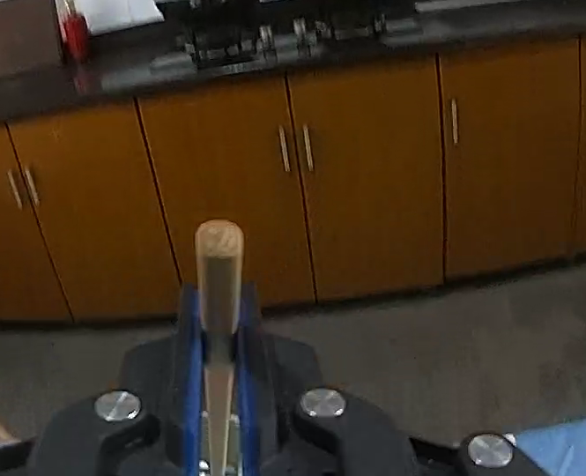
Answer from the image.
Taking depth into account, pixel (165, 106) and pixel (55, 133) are one foot apart.
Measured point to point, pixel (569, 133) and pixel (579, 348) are two feet apart.
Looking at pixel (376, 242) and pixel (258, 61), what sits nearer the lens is pixel (258, 61).
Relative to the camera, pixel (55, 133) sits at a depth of four feet.
